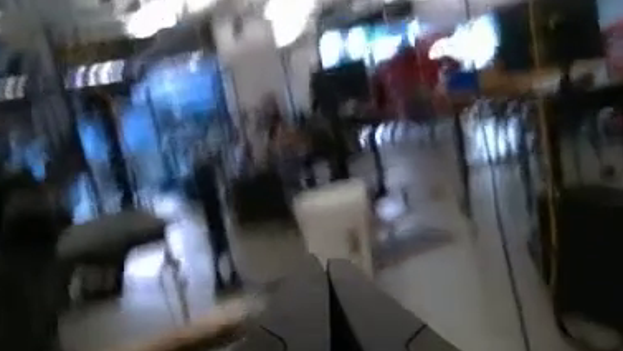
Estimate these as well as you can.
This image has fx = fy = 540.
Q: Give me the depth of the spot at (81, 37).
A: 4.31 m
Q: I need to know which is nearer the camera, the spot at (109, 35) or the spot at (600, 222).
A: the spot at (600, 222)
Q: Which sits in front relative to the camera, the spot at (228, 312) or the spot at (574, 275)?
A: the spot at (228, 312)
Q: does the spot at (248, 287) sit further than 5.8 m away from the lens
A: no
